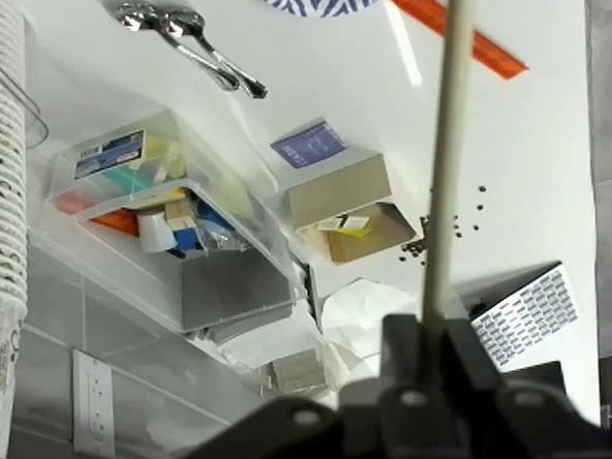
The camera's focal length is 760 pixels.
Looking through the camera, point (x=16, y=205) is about 56.8 cm away.
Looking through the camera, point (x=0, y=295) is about 52.2 cm away.
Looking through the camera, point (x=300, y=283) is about 105.2 cm away.
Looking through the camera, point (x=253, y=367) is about 114.8 cm away.
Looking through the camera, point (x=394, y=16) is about 73.2 cm away.
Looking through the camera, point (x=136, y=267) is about 96.9 cm away.
